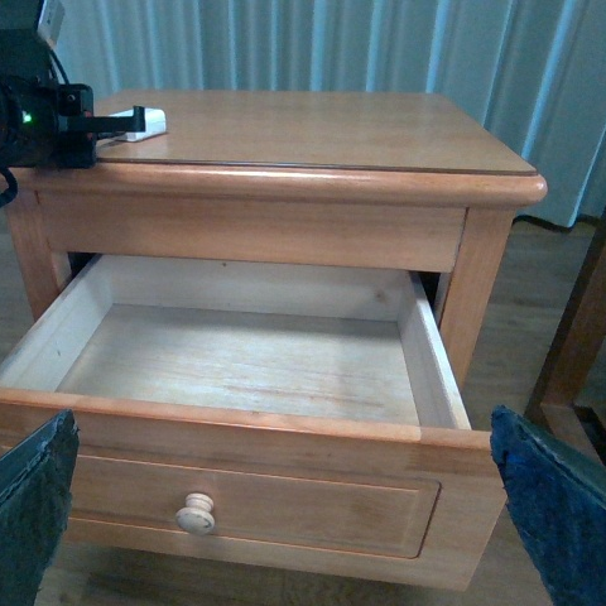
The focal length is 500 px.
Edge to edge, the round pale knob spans 0.022 m.
